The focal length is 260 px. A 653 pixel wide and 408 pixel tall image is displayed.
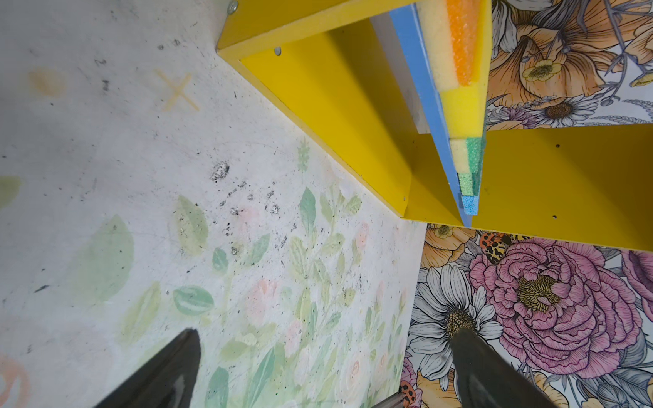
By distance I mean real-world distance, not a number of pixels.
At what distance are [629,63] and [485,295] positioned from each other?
0.593 meters

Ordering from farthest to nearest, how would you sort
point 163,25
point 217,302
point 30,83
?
point 217,302 → point 163,25 → point 30,83

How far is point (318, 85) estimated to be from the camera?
28.2 cm

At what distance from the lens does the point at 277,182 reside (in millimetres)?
260

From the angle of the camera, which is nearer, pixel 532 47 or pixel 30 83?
pixel 30 83

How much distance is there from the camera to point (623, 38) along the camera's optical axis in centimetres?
46.7

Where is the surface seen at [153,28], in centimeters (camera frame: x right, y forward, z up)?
(-10.8, 15.9, 10.2)

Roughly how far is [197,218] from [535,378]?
878 millimetres

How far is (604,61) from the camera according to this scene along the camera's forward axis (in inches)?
20.12

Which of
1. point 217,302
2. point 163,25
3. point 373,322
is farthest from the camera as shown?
point 373,322

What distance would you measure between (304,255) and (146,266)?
0.166 metres

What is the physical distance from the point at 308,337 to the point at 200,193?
22.4 cm

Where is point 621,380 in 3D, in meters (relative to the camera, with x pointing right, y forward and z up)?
(0.669, 0.596, -0.372)

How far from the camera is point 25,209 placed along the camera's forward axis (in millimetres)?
125

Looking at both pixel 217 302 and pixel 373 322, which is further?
pixel 373 322

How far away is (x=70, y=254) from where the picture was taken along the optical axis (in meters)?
0.140

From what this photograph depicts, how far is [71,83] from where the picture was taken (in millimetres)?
133

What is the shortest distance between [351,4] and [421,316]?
0.872 meters

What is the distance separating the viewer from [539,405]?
2.52 inches

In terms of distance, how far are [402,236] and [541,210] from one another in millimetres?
266

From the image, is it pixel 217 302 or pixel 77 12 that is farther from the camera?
pixel 217 302

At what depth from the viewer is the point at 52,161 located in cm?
13.0

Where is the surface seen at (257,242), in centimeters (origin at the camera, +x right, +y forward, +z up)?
(-6.5, 24.7, -3.3)
